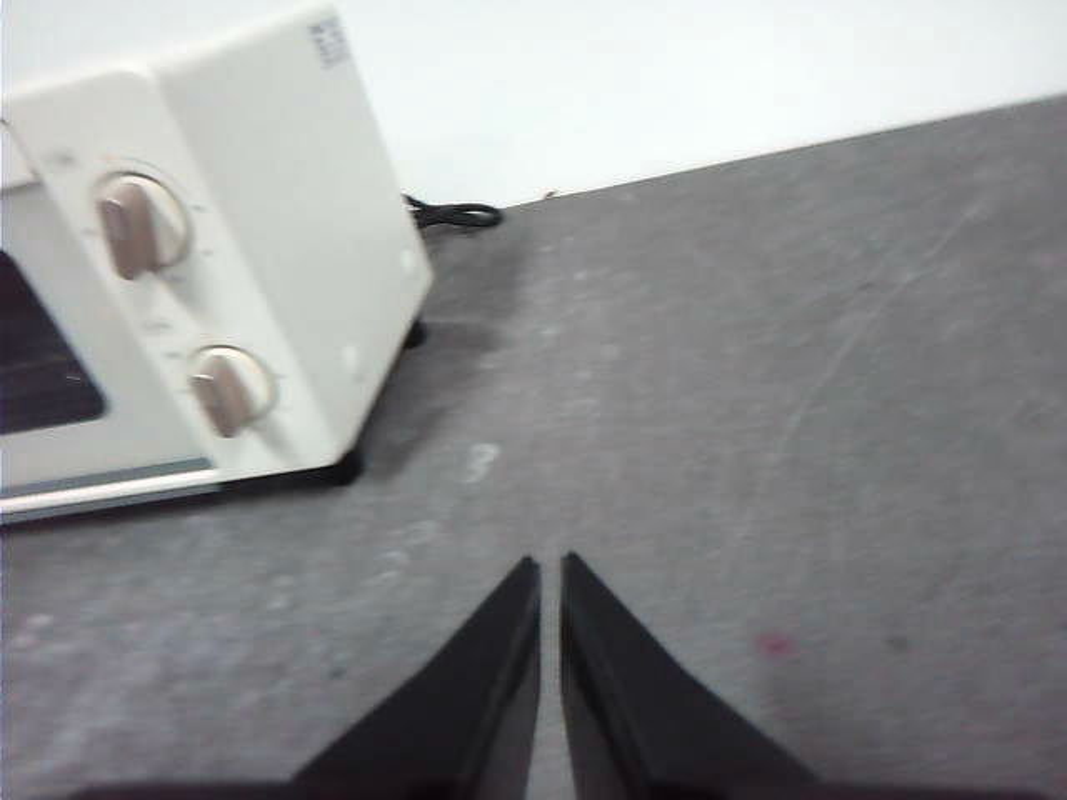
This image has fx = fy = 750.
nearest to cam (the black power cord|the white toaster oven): The white toaster oven
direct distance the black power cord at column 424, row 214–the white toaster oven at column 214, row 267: 40.1 cm
